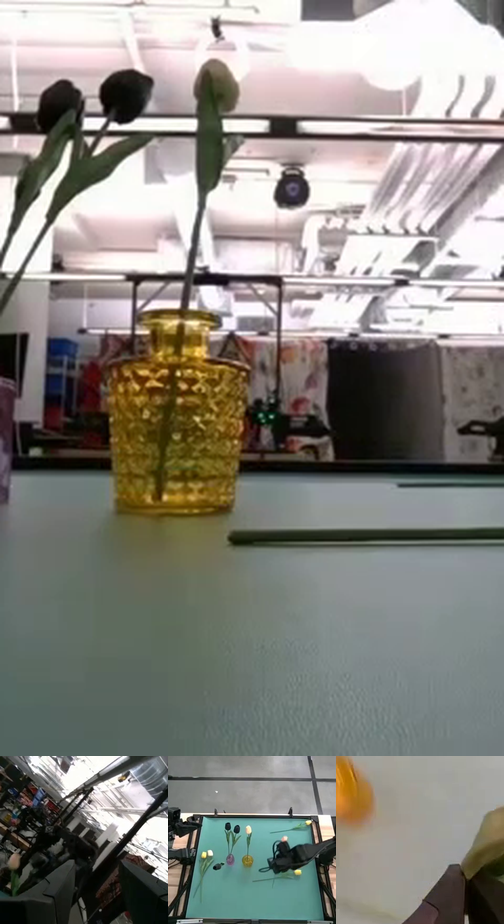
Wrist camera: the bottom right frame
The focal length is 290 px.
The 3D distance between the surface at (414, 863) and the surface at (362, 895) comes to 3 inches.
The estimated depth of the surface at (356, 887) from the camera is 14 inches.
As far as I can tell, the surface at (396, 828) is 14 inches from the camera.
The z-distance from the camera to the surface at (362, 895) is 14 inches.
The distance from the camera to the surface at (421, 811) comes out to 14 inches.
